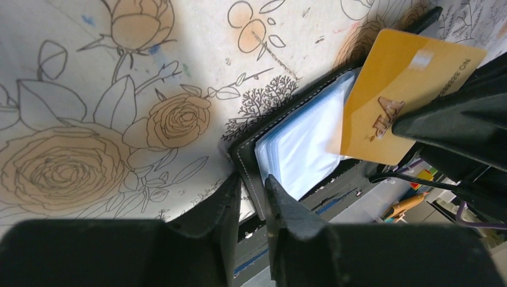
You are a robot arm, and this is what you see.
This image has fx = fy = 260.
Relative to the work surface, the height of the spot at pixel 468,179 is 7.6 centimetres.
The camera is 7.9 centimetres above the work surface.
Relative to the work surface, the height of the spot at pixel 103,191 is 0.0 centimetres.
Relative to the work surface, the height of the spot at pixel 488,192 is 9.8 centimetres.
